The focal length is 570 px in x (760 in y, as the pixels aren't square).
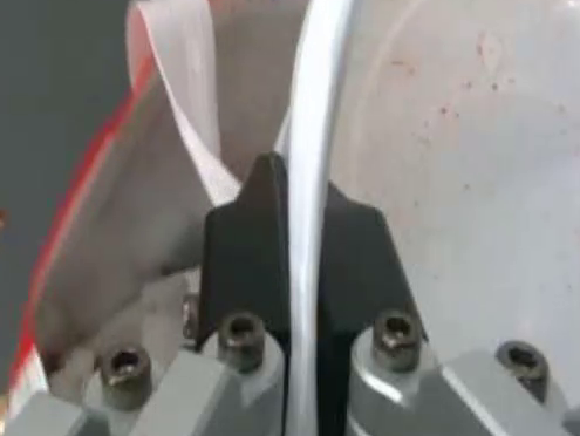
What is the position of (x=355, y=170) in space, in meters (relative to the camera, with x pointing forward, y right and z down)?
(0.178, 0.020, -0.011)

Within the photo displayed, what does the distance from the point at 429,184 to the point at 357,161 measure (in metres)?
0.027

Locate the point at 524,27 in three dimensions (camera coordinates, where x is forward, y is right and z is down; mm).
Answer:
(194, 77, -48)

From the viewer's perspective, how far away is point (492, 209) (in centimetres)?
19.7

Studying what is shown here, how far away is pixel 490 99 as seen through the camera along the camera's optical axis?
0.634 ft

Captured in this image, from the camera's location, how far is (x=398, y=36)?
0.178m

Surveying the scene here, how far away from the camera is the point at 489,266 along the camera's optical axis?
0.648ft

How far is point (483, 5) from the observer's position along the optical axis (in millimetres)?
188

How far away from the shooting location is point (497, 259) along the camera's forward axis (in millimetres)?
198

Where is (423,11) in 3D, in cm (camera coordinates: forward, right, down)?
(18.0, 4.1, -4.8)

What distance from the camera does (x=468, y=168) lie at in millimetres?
193

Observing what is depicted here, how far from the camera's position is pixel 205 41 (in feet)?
0.677

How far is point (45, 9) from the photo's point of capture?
0.458 metres
